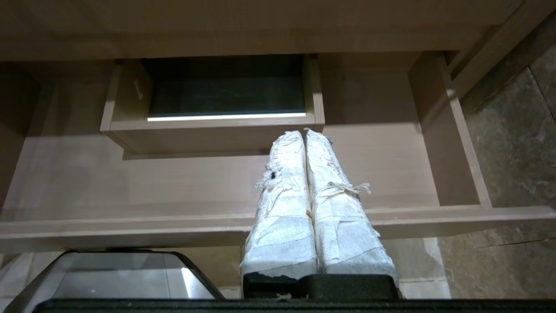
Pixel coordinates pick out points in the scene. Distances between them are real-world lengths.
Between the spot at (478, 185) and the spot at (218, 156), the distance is 48.4 cm.
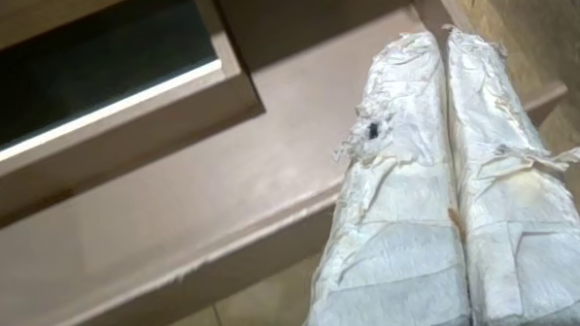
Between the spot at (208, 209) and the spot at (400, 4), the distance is 35.8 cm.
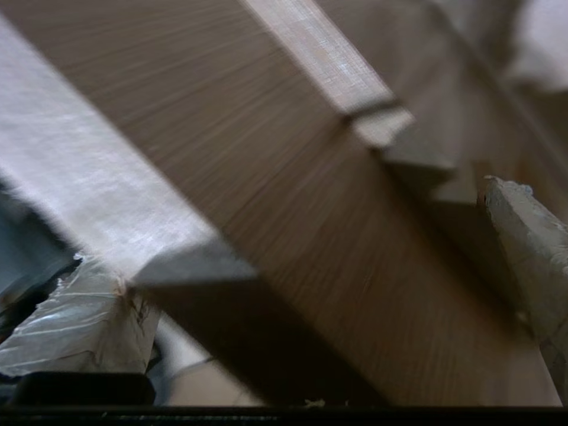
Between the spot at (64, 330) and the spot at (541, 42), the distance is 22.1 cm.
